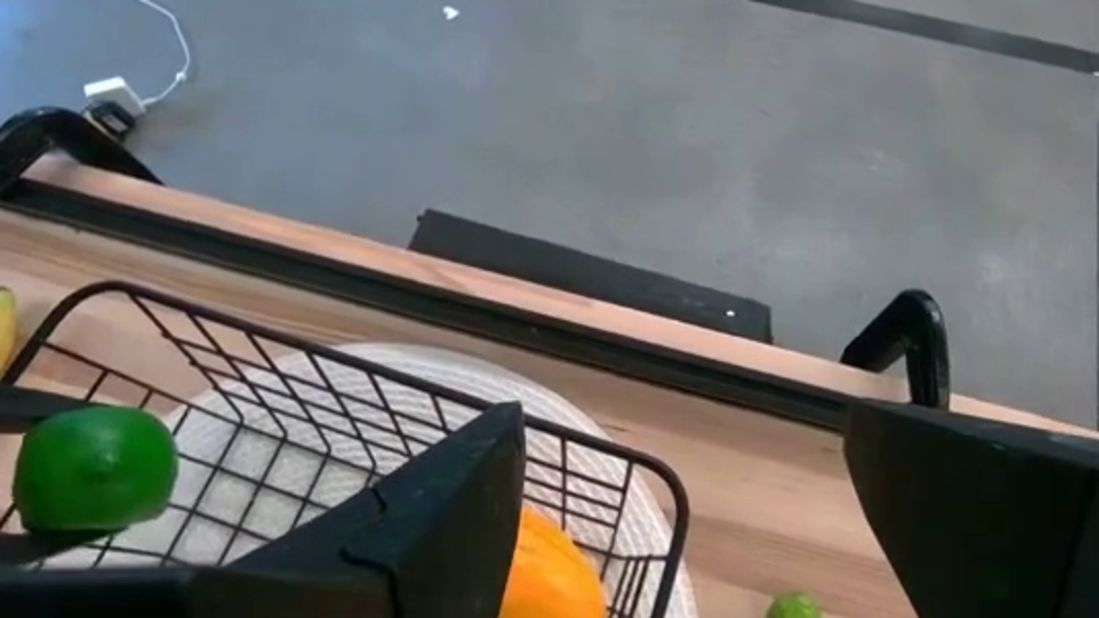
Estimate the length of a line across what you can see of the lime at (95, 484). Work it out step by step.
Actual size ≈ 4.7 cm
Opposite edges: (95, 405), (95, 536)
Size in pixels = 536 - 405 = 131 px
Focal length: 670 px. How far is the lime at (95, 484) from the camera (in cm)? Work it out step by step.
Distance = focal length × actual size / size in pixels = 670 × 4.7 / 131 = 24.0 cm
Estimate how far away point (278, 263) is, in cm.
42.4
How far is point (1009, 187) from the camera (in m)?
1.471
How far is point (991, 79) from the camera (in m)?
1.601
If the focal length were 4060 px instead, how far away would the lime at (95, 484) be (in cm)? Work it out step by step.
Distance = focal length × actual size / size in pixels = 4060 × 4.7 / 131 = 145.7 cm
